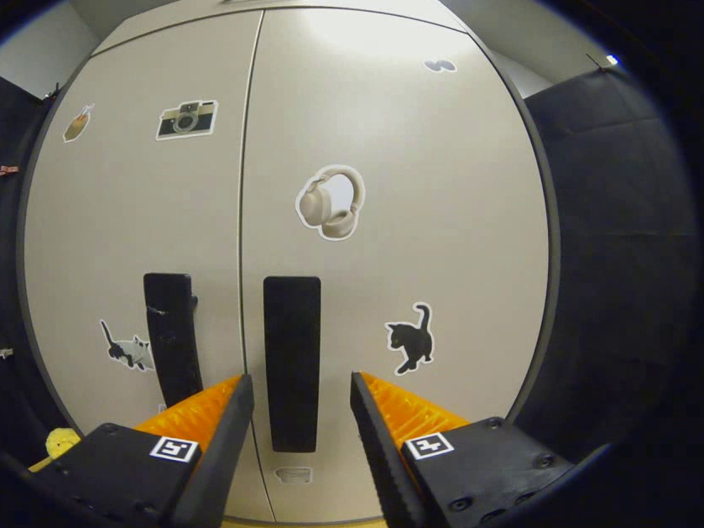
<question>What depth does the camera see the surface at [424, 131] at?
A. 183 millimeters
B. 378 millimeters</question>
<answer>A.</answer>
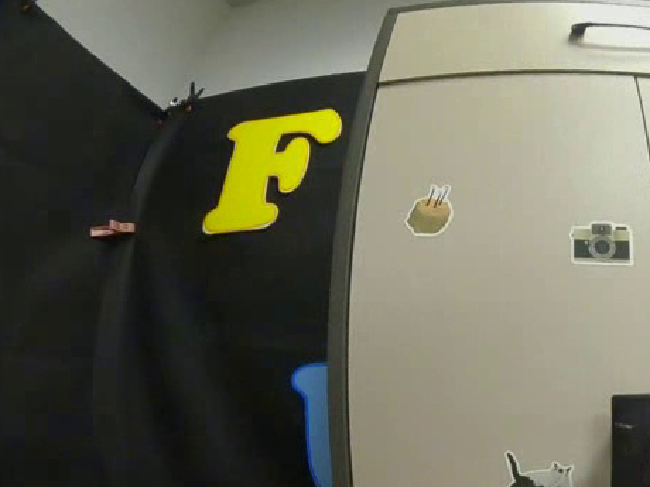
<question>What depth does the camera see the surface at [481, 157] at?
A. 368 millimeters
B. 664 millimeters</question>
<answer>A.</answer>
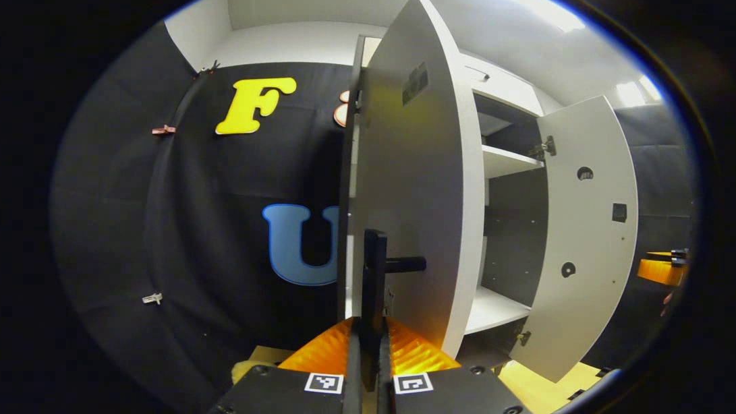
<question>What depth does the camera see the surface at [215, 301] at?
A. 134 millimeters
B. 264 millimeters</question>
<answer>A.</answer>
